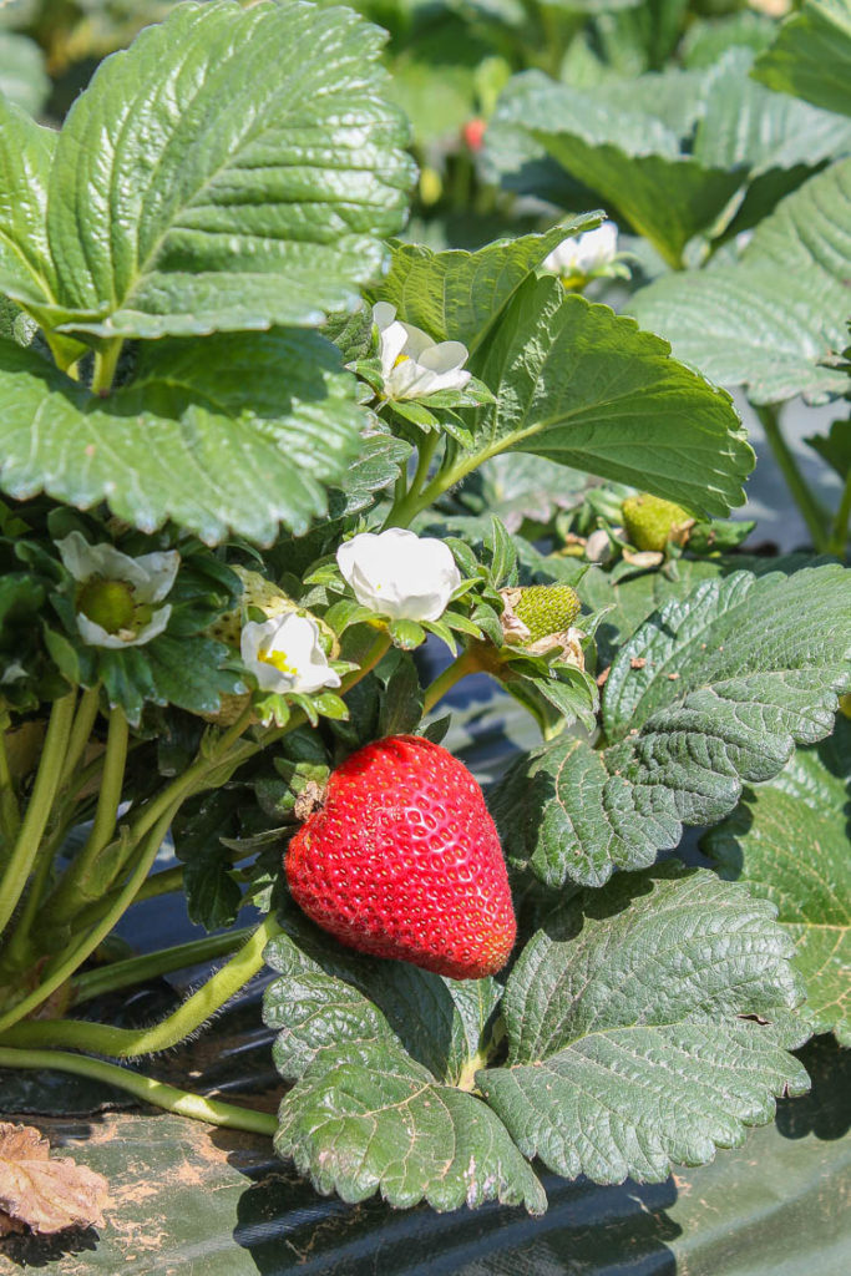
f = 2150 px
Operator: What depth would a depth sensor at the camera report for the ripe red strawberry @ (406, 862)?
Robot: 39.4 cm.
Operator: Estimate how far the ripe red strawberry @ (406, 862) lies from the green leaf @ (648, 1028) in the physical scene.
Robot: 6.0 cm.
Operator: For this image, determine the depth of the white strawberry flower @ (117, 591).
Robot: 36.7 cm.
Operator: Work out which of the spot at (204, 128) and the spot at (9, 1068) is closer to the camera.
Robot: The spot at (204, 128).
Operator: Which one's further back, the spot at (86, 446) or the green leaf @ (648, 1028)?
Robot: The green leaf @ (648, 1028).
Operator: How far does the camera sit from the spot at (366, 214)?
Robot: 35.5 cm.
